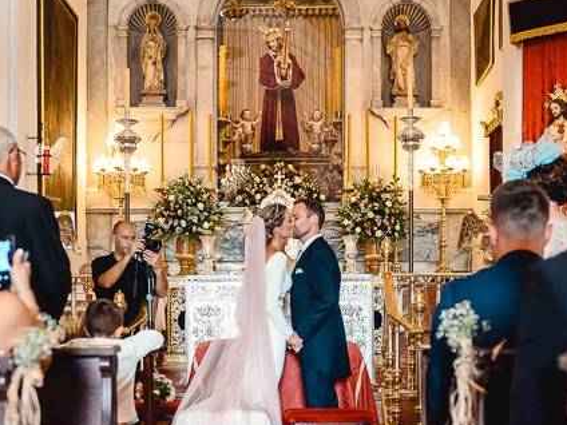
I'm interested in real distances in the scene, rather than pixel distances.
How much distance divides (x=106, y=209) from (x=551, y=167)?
10.6 m

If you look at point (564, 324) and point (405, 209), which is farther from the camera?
point (405, 209)

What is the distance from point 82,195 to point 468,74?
5727mm

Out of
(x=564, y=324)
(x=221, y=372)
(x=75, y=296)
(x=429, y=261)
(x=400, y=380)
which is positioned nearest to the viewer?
(x=564, y=324)

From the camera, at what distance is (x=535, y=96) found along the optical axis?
36.3 feet

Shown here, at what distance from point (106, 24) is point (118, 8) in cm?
29

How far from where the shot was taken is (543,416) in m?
2.75

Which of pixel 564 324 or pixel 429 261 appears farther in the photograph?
pixel 429 261

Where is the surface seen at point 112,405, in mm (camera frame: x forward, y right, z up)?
(4631, -738, -836)

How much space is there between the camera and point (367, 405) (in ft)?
26.6

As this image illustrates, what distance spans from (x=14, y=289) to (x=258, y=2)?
12.2 metres

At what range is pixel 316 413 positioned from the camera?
23.6 ft

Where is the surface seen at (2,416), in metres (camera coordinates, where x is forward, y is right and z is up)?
(3.22, -0.85, -0.61)

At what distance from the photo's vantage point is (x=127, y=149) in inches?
431

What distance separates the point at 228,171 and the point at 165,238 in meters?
2.79

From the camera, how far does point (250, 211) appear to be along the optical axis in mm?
12920

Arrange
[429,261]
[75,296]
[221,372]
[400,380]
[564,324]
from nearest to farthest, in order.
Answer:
[564,324]
[221,372]
[400,380]
[75,296]
[429,261]

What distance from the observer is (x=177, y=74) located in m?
15.8

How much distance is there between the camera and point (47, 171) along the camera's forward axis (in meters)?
10.7

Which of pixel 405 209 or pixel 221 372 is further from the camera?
pixel 405 209

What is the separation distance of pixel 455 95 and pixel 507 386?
40.1 feet

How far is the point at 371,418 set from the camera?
7.30m

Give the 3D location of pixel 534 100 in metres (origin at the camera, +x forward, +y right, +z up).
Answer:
(11.09, 2.56, 1.14)
